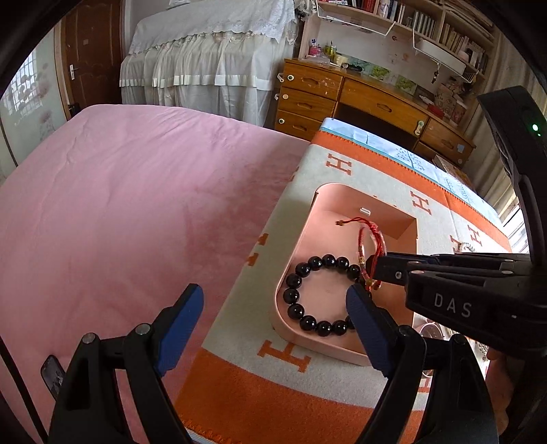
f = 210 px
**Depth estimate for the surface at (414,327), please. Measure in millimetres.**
Approx. 183 millimetres.

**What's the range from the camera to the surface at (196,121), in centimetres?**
Approx. 65.1 centimetres.

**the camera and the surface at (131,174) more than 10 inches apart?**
Yes.

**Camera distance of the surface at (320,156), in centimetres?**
Approx. 35.3 centimetres.

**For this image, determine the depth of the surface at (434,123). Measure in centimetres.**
Approx. 75.6 centimetres.

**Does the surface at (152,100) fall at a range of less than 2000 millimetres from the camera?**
Yes.

